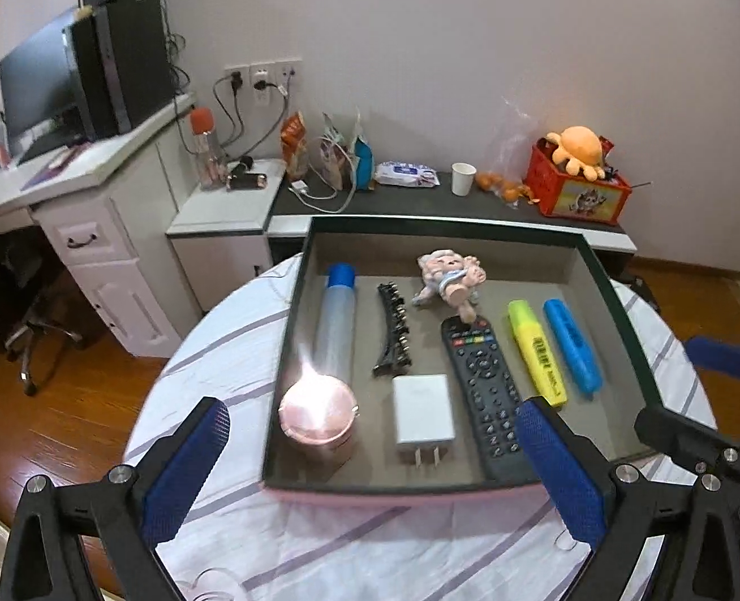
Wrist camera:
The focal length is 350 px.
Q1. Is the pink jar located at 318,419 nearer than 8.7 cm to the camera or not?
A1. No.

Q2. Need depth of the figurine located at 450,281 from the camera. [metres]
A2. The range from the camera to the figurine located at 450,281 is 0.275 m.

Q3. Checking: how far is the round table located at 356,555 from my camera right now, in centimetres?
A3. In this image, the depth of the round table located at 356,555 is roughly 17.7 cm.

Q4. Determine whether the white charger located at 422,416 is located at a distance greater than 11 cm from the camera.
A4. Yes.

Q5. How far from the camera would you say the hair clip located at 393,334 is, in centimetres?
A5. Measured from the camera, the hair clip located at 393,334 is 27.7 cm away.

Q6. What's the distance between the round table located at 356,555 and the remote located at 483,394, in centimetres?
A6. Between the round table located at 356,555 and the remote located at 483,394, the distance is 14.4 cm.

